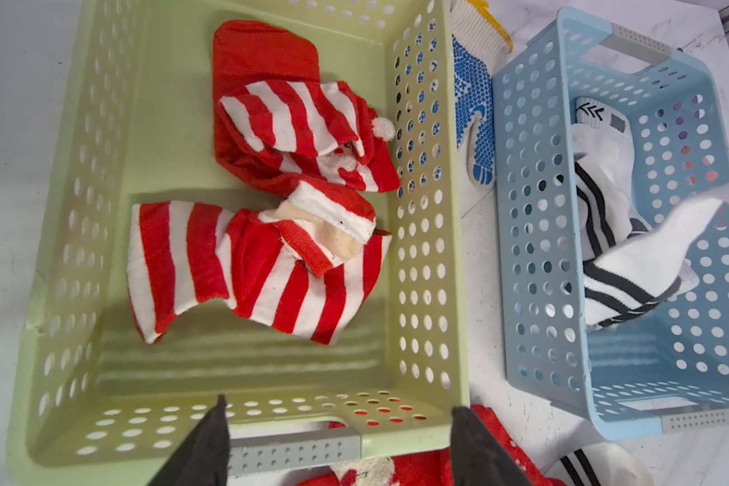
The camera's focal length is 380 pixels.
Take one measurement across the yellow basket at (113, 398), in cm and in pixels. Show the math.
Real size ≈ 21.0 cm
Opposite edges: (49, 189), (456, 189)
Size in the image = 456 − 49 = 407 px
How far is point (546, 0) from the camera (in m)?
0.431
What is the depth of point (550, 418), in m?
0.326
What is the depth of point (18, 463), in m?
0.142
